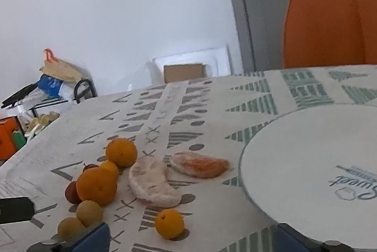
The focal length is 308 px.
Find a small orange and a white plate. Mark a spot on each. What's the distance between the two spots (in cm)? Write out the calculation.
Small orange: at (169, 223), depth ≈ 25.2 cm
White plate: at (354, 169), depth ≈ 27.0 cm
Difference across the image ≈ 18.2 cm
Depth difference = 27.0 − 25.2 = 1.8 cm
Distance = √(difference across the image² + depth difference²) = √(18.2² + 1.8²) = 18.3 cm
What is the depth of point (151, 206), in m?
0.300
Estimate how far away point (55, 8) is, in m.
1.759
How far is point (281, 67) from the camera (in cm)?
170.8
